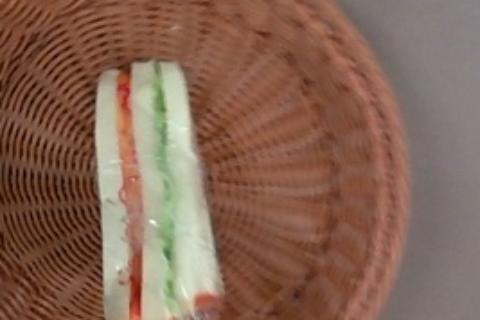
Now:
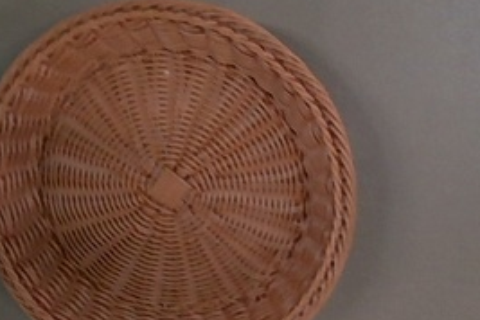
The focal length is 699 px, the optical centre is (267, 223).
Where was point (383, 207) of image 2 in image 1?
[427, 253]
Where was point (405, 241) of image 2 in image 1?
[446, 300]
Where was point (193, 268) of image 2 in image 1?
hidden
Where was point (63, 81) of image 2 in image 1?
[32, 15]
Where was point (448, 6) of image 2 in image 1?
out of view
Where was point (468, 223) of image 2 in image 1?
out of view
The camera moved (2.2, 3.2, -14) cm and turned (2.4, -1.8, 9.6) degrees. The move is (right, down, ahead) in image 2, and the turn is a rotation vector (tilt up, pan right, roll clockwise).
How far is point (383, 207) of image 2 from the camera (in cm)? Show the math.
Same point in image 1: (427, 253)
Lens distortion: small
With the camera's turn undone = (427, 253) rotated by (-2.4, 1.8, -9.6) degrees = (456, 253)
Disparity in x = 456 − 383 = 73 px
Pixels from centre = 456 − 267 = 189 px
Depth = (focal length × move right − pixels from centre × move ahead) ÷ disparity = (699 × 2.2 − 189 × (-14)) ÷ 73 = (1537.8 − (-2646)) ÷ 73 = 4183.8 ÷ 73 = 57.3 cm
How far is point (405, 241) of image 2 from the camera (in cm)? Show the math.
Same point in image 1: (446, 300)
Lens distortion: small
With the camera's turn undone = (446, 300) rotated by (-2.4, 1.8, -9.6) degrees = (483, 297)
Disparity in x = 483 − 405 = 78 px
Pixels from centre = 483 − 267 = 216 px
Depth = (focal length × move right − pixels from centre × move ahead) ÷ disparity = (699 × 2.2 − 216 × (-14)) ÷ 78 = (1537.8 − (-3024)) ÷ 78 = 4561.8 ÷ 78 = 58.5 cm
